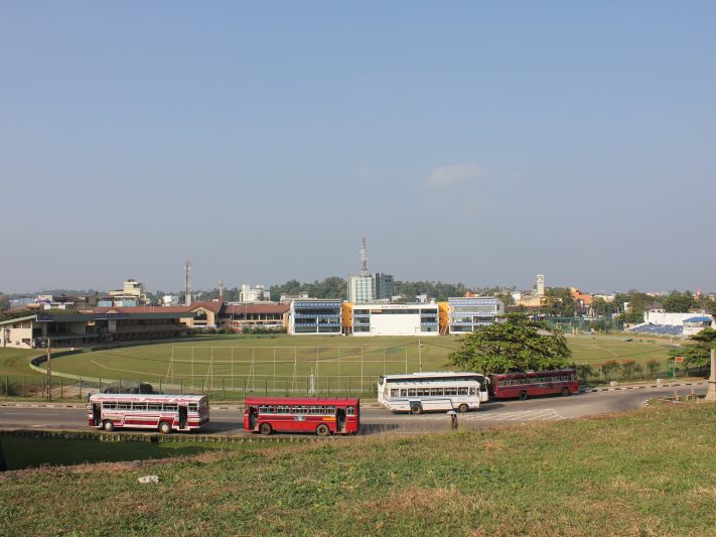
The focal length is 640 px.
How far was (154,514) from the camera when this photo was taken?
16.4m

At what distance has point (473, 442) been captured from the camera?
2679 centimetres

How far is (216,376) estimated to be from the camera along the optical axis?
68.9 metres

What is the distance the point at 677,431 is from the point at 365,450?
12814mm

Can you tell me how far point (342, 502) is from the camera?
17.1 m

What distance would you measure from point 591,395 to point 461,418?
15365 mm

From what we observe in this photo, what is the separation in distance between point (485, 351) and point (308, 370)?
2606 centimetres

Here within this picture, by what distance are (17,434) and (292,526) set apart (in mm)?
28537

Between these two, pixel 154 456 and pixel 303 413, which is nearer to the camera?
pixel 154 456

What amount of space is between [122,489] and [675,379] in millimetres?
55014

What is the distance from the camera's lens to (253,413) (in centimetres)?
3781

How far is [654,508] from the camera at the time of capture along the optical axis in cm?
1568

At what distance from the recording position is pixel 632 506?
1591 centimetres

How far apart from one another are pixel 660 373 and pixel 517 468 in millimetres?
49611

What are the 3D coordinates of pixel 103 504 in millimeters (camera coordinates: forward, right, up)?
(17477, -7017, -6493)

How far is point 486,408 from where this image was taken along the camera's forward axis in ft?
153

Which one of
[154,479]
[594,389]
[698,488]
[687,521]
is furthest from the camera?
[594,389]

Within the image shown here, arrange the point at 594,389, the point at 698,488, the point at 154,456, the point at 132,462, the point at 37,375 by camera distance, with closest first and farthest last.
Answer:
1. the point at 698,488
2. the point at 132,462
3. the point at 154,456
4. the point at 594,389
5. the point at 37,375

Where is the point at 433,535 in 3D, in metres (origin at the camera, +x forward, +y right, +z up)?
(14.13, 1.66, -5.89)

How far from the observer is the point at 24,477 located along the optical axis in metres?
21.5

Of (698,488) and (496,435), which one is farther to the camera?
(496,435)

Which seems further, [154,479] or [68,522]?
[154,479]

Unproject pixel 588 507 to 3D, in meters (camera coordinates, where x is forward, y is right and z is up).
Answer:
(15.85, 5.68, -5.89)
